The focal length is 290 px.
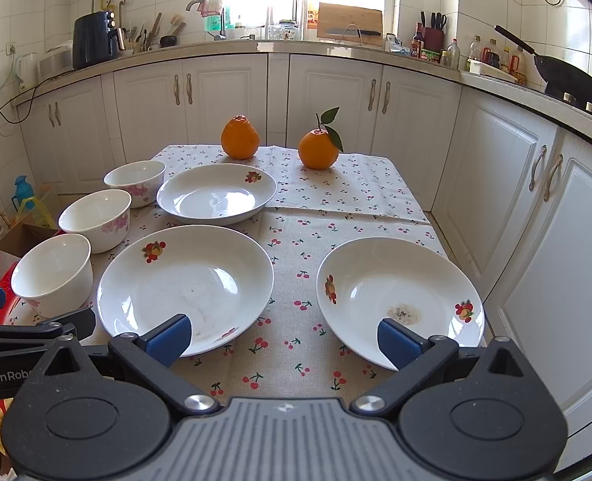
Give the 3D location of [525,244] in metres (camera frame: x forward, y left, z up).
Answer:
(0.664, -0.686, -0.003)

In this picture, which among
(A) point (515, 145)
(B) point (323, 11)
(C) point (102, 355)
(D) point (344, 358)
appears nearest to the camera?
(C) point (102, 355)

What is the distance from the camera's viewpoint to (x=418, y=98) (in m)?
1.06

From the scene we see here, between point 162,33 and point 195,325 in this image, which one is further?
point 162,33

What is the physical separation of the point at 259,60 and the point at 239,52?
94 mm

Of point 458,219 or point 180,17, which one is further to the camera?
point 180,17

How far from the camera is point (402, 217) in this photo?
454 millimetres

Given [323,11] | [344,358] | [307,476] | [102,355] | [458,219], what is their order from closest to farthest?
[307,476] → [102,355] → [344,358] → [458,219] → [323,11]

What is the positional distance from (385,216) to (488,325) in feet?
2.37

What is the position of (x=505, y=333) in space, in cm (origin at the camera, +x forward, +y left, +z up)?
(70.7, -66.8, -28.5)

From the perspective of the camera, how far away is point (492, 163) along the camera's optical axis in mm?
839

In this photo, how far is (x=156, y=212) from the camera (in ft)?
1.37

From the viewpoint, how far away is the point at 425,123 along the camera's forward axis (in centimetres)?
112.4

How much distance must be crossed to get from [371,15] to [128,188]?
158.2 cm

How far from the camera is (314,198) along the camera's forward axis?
1.573 feet

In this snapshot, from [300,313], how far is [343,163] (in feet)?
1.44

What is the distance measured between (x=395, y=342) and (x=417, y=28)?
5.672 ft

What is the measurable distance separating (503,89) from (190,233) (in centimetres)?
99.7

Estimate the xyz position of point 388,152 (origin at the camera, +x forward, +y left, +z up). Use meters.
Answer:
(1.228, -0.419, 0.402)

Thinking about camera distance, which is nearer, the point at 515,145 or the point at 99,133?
the point at 515,145

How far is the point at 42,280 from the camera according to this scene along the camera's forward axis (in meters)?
0.25

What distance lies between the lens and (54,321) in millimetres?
112

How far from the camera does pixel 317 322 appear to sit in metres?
0.28
